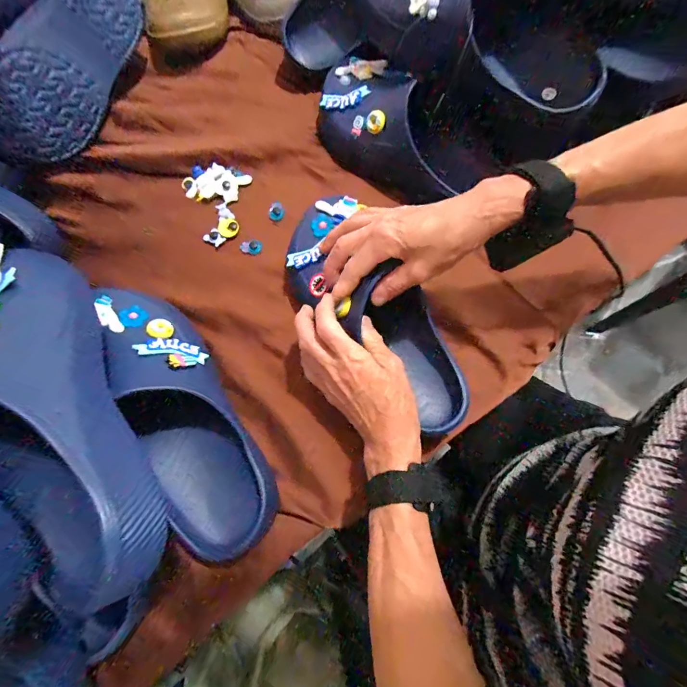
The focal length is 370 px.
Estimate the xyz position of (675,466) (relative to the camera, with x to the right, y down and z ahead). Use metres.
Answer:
(0.173, 0.064, 0.193)

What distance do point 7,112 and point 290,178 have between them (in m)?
0.336

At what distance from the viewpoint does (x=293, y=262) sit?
0.397 m

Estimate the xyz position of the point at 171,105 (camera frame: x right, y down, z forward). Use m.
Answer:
(-0.247, -0.343, 0.532)

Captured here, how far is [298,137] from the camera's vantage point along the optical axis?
0.505m

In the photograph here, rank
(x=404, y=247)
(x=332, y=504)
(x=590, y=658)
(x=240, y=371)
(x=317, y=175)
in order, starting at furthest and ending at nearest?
(x=317, y=175), (x=240, y=371), (x=332, y=504), (x=404, y=247), (x=590, y=658)

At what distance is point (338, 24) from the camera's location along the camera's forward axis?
0.454 meters

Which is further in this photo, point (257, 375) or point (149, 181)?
point (149, 181)

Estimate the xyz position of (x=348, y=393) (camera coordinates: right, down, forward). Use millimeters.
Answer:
(4, 43, 323)

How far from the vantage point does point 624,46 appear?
0.402 metres

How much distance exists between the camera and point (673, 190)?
28.1 cm

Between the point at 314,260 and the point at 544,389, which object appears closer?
the point at 314,260

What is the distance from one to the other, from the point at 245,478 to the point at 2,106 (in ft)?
1.689

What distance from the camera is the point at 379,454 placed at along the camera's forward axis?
316mm

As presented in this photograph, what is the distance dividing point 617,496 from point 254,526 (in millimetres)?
288

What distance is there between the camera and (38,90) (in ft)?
1.481

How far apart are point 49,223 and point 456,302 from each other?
480 millimetres

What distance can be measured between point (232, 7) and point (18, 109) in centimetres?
35.1

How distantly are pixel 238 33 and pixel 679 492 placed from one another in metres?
0.741

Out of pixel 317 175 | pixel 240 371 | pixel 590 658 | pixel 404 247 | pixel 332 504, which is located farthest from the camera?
pixel 317 175

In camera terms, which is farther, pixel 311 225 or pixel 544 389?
pixel 544 389

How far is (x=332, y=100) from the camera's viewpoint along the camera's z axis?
45.8 centimetres

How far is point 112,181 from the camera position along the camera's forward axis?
493 mm
